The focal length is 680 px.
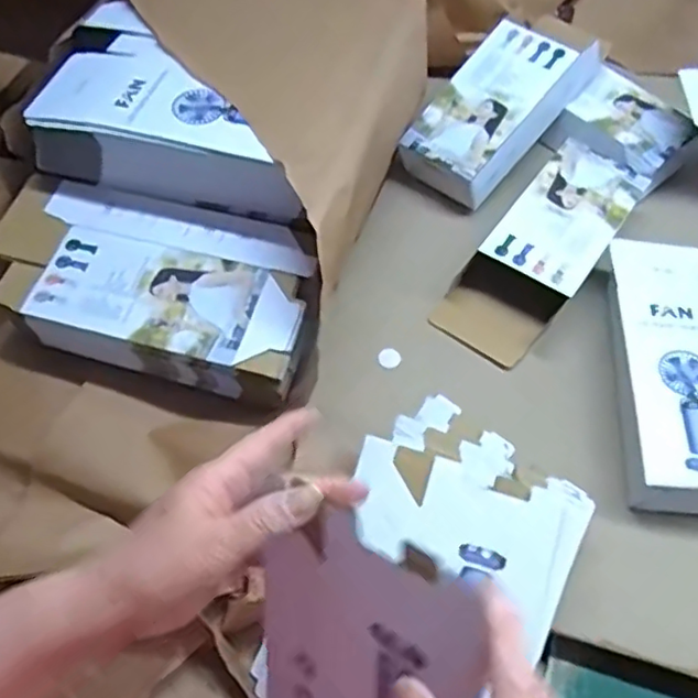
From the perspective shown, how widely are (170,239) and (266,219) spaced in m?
0.089

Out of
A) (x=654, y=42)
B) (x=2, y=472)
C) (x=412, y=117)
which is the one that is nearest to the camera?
(x=2, y=472)

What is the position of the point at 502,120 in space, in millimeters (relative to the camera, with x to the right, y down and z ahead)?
(159, -236, 702)

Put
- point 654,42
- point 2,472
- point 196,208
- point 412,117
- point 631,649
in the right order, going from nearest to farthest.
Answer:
1. point 631,649
2. point 2,472
3. point 196,208
4. point 412,117
5. point 654,42

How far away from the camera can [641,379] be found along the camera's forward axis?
57.3 centimetres

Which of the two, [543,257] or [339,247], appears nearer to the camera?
[339,247]

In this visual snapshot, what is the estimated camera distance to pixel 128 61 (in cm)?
61.6

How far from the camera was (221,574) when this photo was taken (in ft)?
1.074

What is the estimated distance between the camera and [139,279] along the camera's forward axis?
58.6 centimetres

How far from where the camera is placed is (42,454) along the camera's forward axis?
0.573 m

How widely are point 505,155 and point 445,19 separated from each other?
0.223 metres

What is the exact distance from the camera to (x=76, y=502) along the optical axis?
57.7cm

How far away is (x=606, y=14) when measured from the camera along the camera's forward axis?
0.926 metres

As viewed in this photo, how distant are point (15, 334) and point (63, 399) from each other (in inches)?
3.86

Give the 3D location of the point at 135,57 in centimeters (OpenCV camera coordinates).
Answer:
(-19.4, -26.5, 61.8)

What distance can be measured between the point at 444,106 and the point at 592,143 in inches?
6.46

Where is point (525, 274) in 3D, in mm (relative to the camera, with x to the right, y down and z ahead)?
(165, -69, 634)

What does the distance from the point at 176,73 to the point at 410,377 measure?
35.4 centimetres

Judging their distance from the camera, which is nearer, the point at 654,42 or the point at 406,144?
the point at 406,144

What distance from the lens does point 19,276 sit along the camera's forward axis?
595mm

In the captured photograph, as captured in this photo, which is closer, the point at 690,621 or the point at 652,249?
the point at 690,621

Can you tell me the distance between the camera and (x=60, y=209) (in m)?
0.629

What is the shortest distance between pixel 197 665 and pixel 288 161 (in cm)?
39.1
